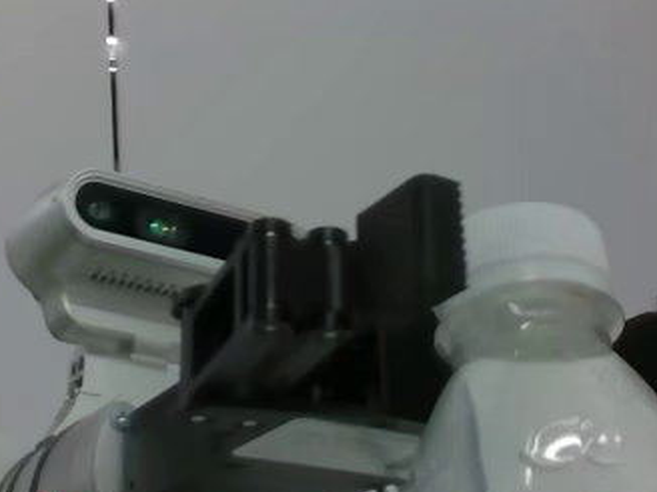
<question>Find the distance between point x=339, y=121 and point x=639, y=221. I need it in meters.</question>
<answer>Approximately 0.223m</answer>
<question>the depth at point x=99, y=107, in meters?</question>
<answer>Approximately 0.757m</answer>
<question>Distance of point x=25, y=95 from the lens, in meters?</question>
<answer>Approximately 0.747m</answer>
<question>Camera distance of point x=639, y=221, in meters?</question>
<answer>Approximately 0.844m</answer>
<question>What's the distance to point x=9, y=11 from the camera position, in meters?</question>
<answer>Approximately 0.745m</answer>
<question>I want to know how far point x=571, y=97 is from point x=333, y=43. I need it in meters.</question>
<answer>Approximately 0.169m</answer>
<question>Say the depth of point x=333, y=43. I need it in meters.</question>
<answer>Approximately 0.793m</answer>
